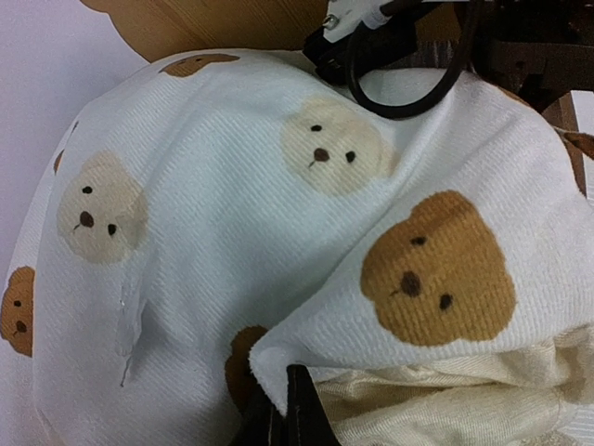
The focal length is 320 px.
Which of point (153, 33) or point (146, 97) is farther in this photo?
point (153, 33)

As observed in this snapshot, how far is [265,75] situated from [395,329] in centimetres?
8.6

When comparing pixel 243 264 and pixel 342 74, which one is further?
pixel 342 74

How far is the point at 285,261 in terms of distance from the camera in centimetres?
8.3

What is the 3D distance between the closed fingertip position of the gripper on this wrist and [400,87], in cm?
10.6

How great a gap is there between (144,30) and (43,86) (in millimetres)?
159

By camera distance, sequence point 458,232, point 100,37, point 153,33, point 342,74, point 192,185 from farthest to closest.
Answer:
point 100,37
point 153,33
point 342,74
point 192,185
point 458,232

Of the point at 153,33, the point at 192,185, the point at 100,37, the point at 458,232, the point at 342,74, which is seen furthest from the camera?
the point at 100,37

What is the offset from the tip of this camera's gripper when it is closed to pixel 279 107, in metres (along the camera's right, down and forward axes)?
(-0.002, -0.087, 0.001)

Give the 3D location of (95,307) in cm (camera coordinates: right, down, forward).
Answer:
(-5.7, 2.6, 7.9)

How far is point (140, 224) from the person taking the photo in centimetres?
8.7

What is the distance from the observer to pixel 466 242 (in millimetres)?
66

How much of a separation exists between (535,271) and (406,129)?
5.5 centimetres

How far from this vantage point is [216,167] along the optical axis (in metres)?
0.090

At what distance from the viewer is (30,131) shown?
28.2cm

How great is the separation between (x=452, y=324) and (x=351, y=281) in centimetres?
2.5

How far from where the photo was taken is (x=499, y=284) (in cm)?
6.0

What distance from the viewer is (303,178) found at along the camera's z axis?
8.6 cm

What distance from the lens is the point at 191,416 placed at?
7.1 centimetres

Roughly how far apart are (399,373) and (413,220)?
4.3cm

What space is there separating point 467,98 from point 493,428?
10.7 centimetres

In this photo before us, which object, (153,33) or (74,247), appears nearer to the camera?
(74,247)

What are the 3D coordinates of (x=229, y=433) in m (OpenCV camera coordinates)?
(-0.016, 0.059, 0.071)

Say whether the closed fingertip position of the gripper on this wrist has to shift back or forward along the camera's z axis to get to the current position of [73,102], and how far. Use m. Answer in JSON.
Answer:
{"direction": "forward", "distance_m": 0.230}

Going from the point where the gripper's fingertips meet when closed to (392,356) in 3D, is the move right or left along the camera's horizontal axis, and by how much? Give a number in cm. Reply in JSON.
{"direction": "right", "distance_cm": 2.3}

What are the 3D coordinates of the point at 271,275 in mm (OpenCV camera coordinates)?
(-4, 15, 83)

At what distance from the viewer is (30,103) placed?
27.4 cm
